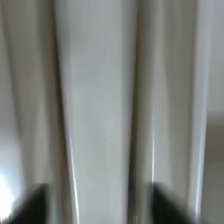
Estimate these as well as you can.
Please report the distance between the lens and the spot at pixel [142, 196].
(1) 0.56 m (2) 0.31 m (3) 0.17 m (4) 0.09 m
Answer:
(3)
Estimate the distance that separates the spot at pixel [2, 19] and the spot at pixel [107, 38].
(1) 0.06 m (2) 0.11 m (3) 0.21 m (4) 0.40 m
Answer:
(1)
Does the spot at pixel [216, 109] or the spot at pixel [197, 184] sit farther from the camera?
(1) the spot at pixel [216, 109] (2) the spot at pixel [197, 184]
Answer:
(1)
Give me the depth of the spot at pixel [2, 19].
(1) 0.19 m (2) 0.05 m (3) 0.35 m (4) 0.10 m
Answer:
(4)
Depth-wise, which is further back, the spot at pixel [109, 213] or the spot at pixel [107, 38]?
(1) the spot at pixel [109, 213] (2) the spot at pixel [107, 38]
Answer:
(1)
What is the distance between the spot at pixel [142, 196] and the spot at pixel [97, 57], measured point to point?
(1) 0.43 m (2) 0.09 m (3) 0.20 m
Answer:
(2)
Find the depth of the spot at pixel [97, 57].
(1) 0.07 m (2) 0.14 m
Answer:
(2)
